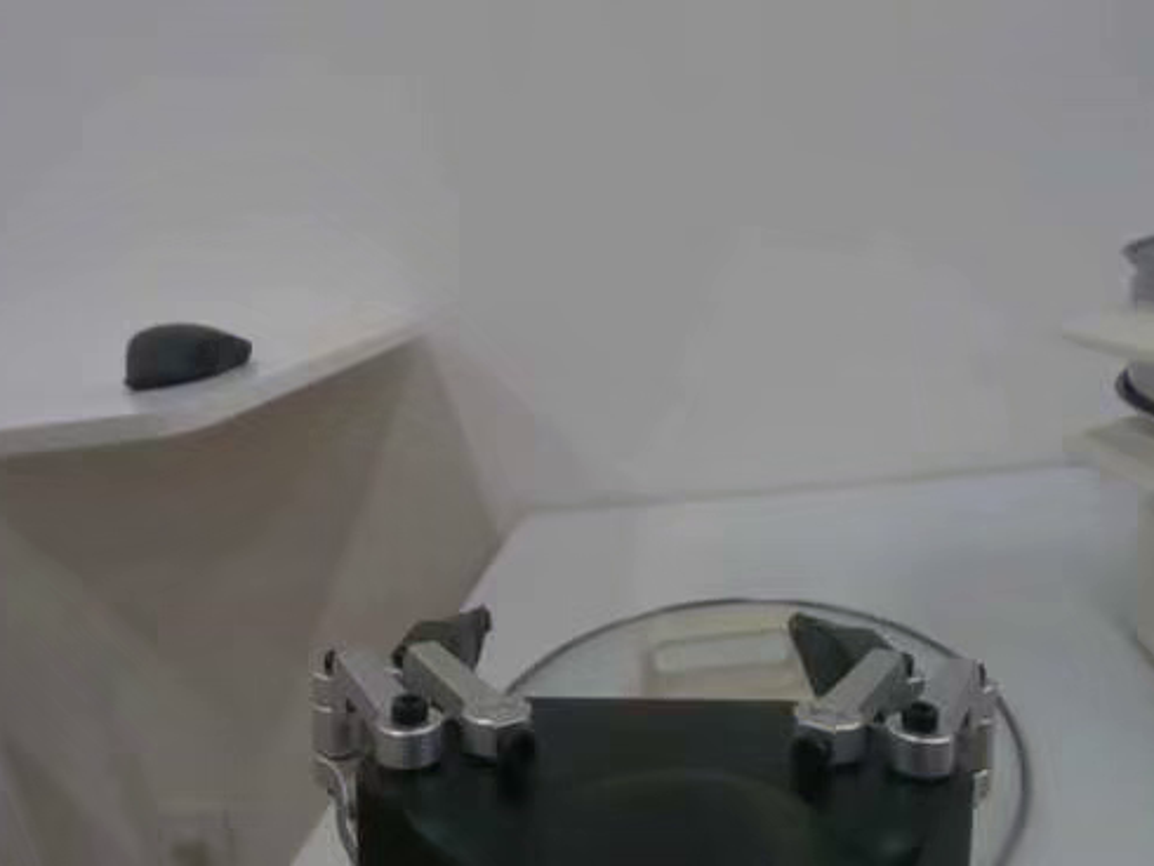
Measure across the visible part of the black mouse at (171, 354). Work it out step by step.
Real size ≈ 8.7 cm
Edge pixels: (125, 362), (250, 341)
Size in the image = √((250 − 125)² + (362 − 341)²) = 127 px
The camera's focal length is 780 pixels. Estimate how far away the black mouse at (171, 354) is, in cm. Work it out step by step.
Distance from the camera = focal length × real size ÷ size in the image = 780 × 8.7 ÷ 127 = 53.4 cm
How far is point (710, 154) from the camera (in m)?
0.670
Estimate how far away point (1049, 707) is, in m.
0.405
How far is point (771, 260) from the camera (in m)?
0.692
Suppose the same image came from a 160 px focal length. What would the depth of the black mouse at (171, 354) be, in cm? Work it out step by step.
Distance from the camera = focal length × real size ÷ size in the image = 160 × 8.7 ÷ 127 = 11.0 cm
